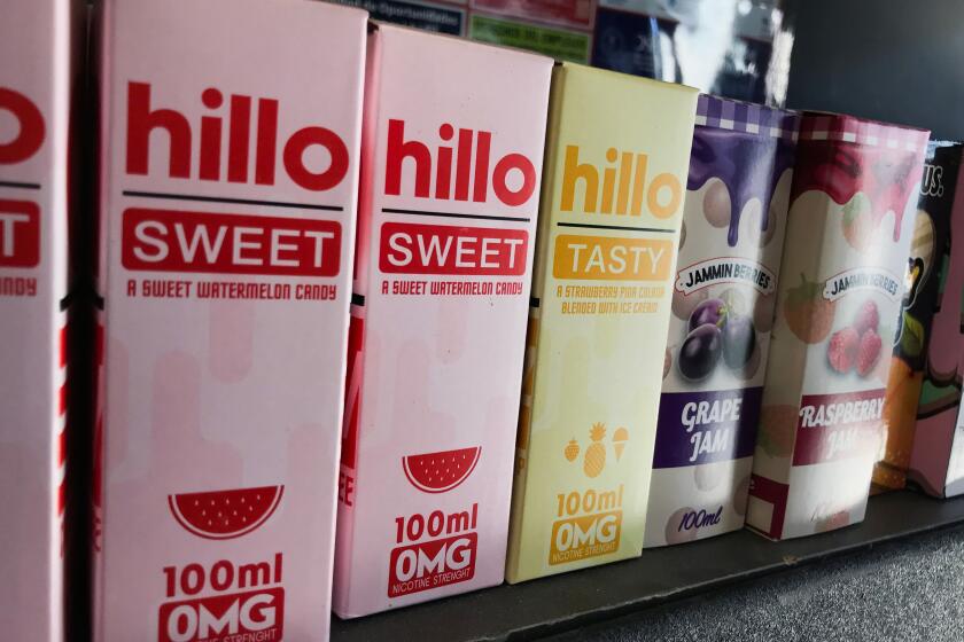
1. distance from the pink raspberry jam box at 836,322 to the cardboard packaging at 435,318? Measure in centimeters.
Approximately 14 centimeters
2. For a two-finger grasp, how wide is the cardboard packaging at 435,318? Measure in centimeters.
Approximately 4 centimeters
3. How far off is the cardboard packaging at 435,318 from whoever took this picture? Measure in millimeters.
Approximately 303 millimeters
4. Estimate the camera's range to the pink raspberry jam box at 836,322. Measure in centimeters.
Approximately 37 centimeters
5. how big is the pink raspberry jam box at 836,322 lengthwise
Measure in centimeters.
Approximately 13 centimeters
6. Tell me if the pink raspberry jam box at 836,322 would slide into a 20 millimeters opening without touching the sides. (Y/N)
N
